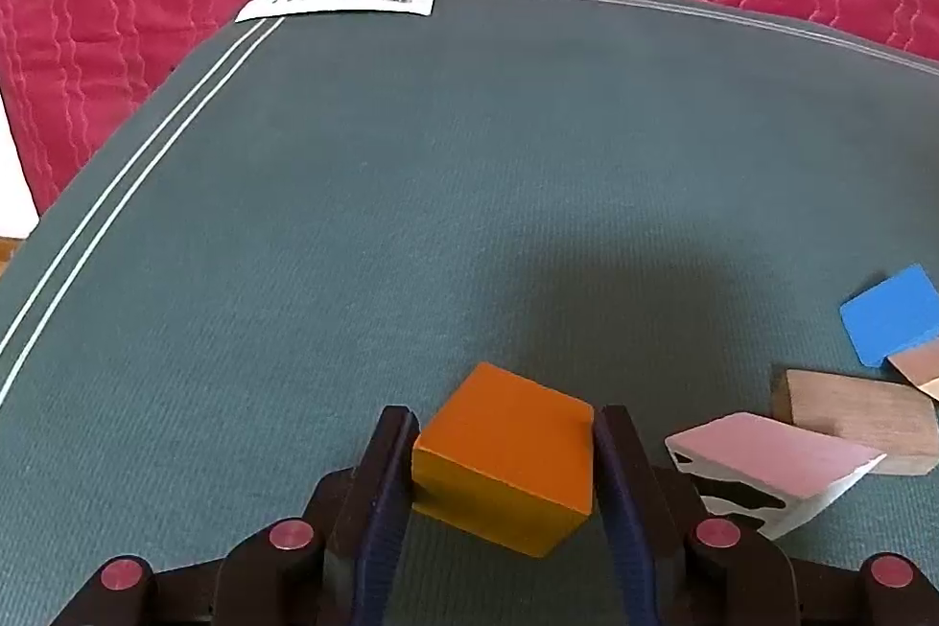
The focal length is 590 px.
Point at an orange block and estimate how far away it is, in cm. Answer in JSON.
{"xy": [504, 461], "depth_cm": 9.1}
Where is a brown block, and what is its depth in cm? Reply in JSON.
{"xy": [892, 417], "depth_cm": 15.1}
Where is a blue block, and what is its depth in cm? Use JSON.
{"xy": [898, 313], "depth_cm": 18.2}
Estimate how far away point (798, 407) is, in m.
0.153
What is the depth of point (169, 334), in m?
0.172
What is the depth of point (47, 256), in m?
0.190
